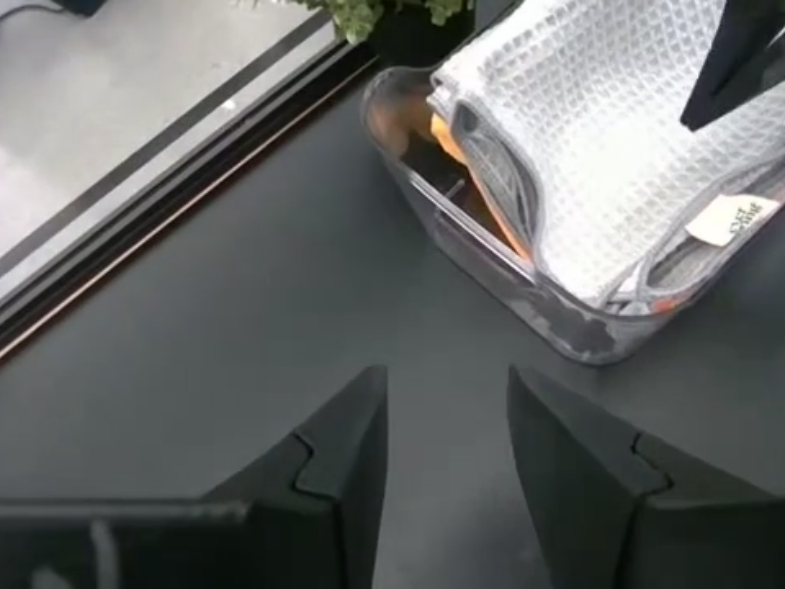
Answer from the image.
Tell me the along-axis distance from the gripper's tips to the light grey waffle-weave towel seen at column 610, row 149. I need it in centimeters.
19.2
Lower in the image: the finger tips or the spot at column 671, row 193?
the finger tips
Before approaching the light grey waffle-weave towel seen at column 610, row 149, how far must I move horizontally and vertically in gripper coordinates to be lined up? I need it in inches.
right 3.9 / up 1.4
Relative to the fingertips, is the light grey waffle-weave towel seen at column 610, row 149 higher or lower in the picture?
higher
